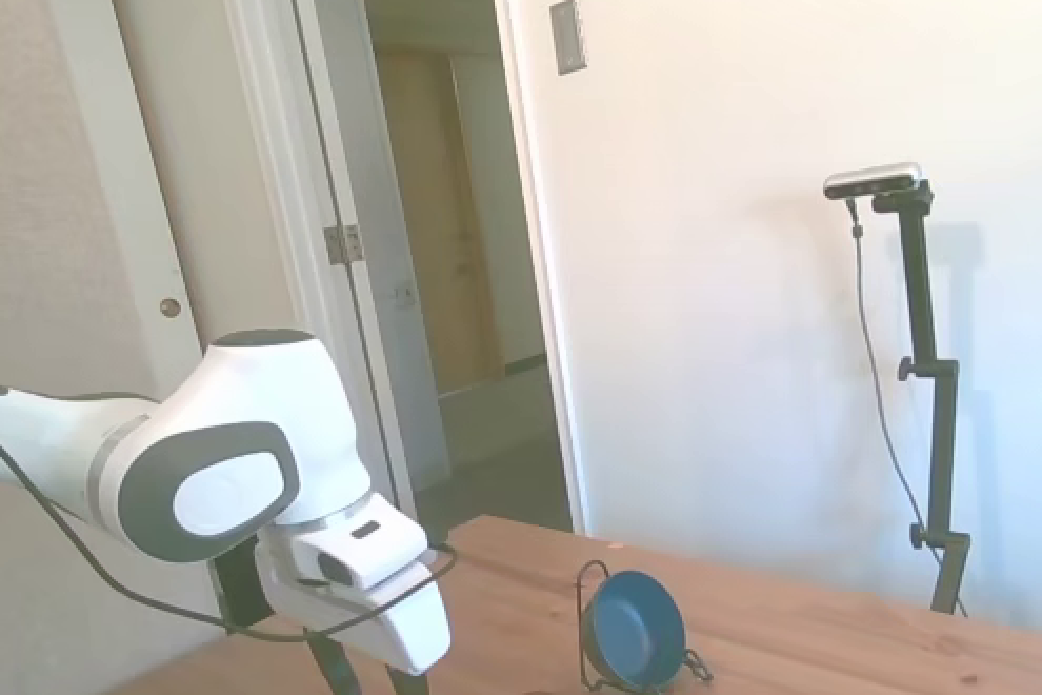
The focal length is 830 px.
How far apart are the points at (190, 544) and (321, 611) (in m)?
0.169
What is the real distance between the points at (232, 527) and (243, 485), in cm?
2.7
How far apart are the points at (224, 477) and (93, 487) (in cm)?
8.4
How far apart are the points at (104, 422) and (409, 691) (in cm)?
29.5
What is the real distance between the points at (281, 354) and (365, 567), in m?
0.156
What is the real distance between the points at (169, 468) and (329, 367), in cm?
13.1
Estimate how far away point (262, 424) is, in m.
0.546
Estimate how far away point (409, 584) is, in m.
0.600
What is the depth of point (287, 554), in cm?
60.6
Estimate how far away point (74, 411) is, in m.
0.570
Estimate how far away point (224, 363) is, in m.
0.551
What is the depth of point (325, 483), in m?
0.595
